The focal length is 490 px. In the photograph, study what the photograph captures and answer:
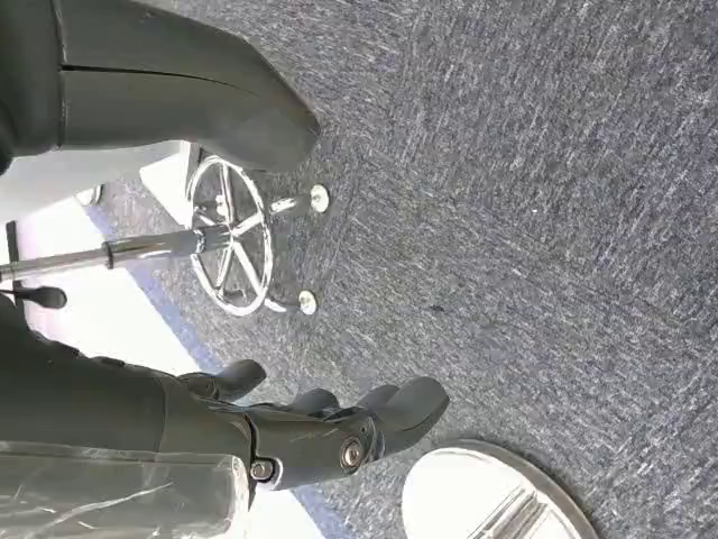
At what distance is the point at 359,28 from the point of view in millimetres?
650

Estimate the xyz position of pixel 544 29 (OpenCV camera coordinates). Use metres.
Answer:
(0.184, -0.240, 0.502)

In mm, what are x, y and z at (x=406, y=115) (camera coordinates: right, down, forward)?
(60, -199, 636)

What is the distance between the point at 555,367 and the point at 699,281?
17.5 cm

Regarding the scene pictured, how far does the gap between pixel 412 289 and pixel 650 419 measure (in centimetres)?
31.3

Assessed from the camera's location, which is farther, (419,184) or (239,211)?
(239,211)

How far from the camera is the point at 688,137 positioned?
44.9 cm

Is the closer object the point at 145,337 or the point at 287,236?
the point at 287,236

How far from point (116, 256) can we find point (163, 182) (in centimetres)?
48.6

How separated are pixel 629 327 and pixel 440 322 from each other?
0.233 meters

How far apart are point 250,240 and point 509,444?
0.550 meters

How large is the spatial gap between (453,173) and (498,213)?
75 millimetres

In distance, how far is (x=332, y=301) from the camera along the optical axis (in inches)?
32.50

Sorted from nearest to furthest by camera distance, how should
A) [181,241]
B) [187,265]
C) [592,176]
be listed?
[592,176] < [181,241] < [187,265]

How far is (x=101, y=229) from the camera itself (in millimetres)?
1471

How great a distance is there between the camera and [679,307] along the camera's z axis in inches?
19.13

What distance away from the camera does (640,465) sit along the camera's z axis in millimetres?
547

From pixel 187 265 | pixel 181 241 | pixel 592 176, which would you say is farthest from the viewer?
pixel 187 265

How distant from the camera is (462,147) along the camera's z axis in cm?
59.5

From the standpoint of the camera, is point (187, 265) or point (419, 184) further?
point (187, 265)

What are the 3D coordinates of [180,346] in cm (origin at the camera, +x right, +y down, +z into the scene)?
(-49.8, 21.3, 130.5)

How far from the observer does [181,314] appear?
1.254 m

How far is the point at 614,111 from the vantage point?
481mm
